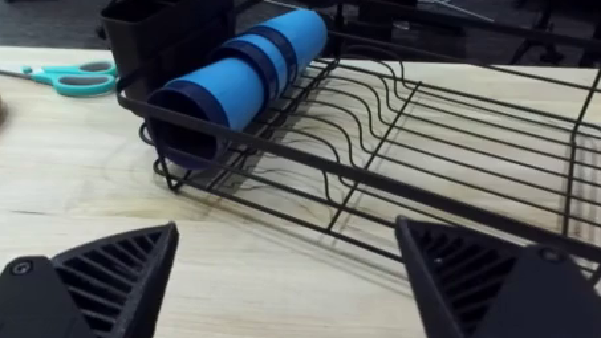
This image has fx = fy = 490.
Input: Say how much deeper the spot at pixel (507,19) sits than the spot at pixel (472,130). Roughly is fine.
Output: Looks like 2646 mm.
Input: How far back from the lens is the spot at pixel (392,89)? Roughly is fine.
Output: 579 mm, roughly.
Input: Give the depth of the spot at pixel (518,113) relative to the camera. Roughly is fine.
Output: About 549 mm.
Input: Which of these is closer to the viewer: the spot at pixel (230,80) or the spot at pixel (396,27)?
Output: The spot at pixel (230,80) is closer.
Input: What depth would a depth sensor at the camera report for the spot at pixel (384,200)? Roughly is fine.
Output: 431 mm from the camera.
